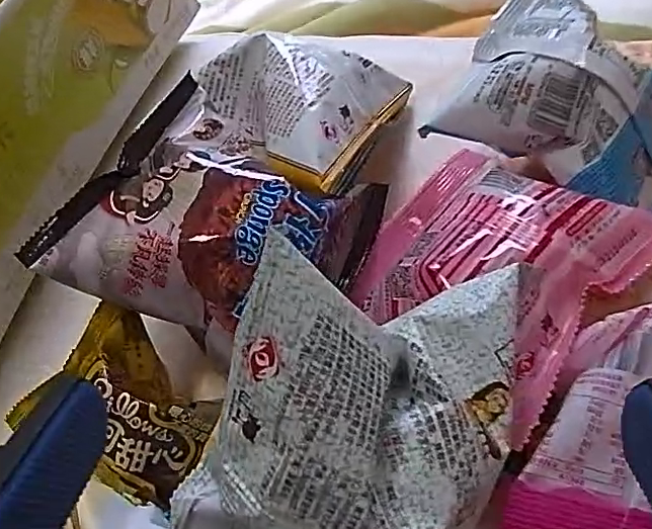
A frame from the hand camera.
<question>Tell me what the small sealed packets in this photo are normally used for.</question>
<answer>They are normally used to hold snacks and keep them fresh.</answer>
<question>What's the distance to the point at (336, 506) from the camera position? [millimeters]</question>
<answer>122 mm</answer>
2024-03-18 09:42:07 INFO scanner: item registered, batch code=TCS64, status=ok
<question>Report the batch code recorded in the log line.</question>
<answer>The batch code is TCS64.</answer>
<question>Let me know how far beyond the point at (519, 434) the point at (6, 91) sits along the viewing direction. [millimeters]</question>
<answer>76 mm</answer>
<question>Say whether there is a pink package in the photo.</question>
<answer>Yes, there is a pink package on the right side.</answer>
<question>What's the depth of the point at (345, 179) in this frame? [millimeters]</question>
<answer>235 mm</answer>
<question>Who's farther from the camera here, the grey Sponge bag at (215, 248) or the crumpled grey printed chip bag at (357, 429)?</question>
<answer>the grey Sponge bag</answer>
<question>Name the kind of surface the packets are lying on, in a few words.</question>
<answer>A whitish surface</answer>
